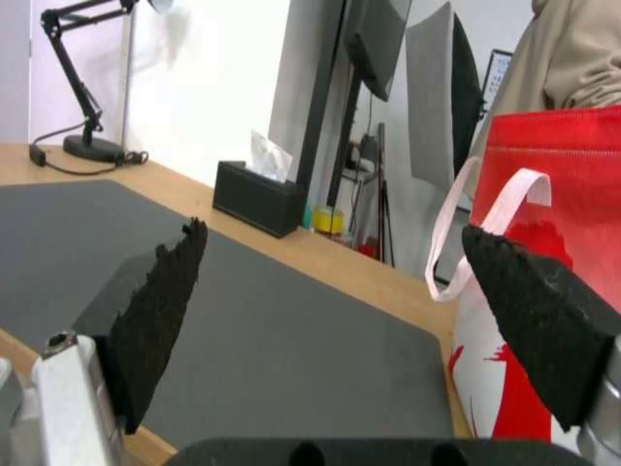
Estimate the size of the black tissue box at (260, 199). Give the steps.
Actual size ~ 23.0 cm
Endpoints: (216, 181), (301, 217)
Apparent size = sqrt((301 - 216)**2 + (217 - 181)**2) = 92 px
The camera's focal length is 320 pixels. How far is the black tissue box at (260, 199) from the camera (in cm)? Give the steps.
Distance from the camera = focal length * actual size / apparent size = 320 * 23.0 / 92 = 80.0 cm
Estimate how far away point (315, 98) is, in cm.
98.6
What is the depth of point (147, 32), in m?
1.004
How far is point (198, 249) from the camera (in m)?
0.119
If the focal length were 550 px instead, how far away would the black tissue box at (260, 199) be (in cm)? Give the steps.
Distance from the camera = focal length * actual size / apparent size = 550 * 23.0 / 92 = 137.5 cm
